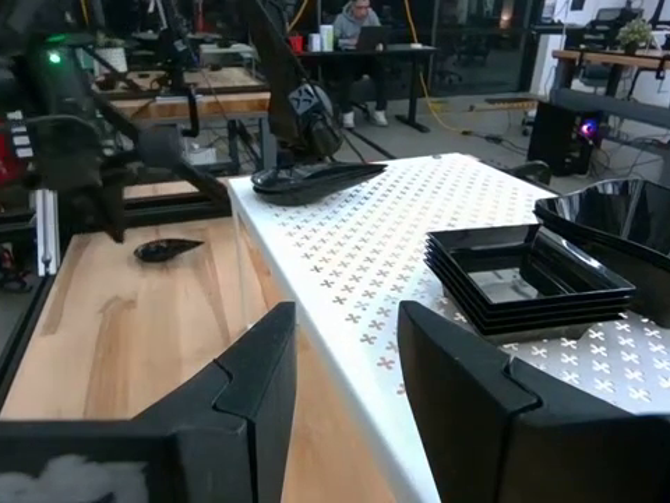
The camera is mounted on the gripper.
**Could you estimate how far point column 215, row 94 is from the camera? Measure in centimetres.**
Roughly 156.6 cm from the viewpoint.

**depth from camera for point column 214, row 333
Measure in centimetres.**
Estimated at 43.7 cm.

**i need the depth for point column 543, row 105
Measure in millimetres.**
3409 mm.

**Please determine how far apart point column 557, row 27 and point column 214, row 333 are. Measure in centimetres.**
Just about 456.4 cm.

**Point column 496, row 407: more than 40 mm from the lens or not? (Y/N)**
Y

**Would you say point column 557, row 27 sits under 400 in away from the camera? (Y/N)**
Y

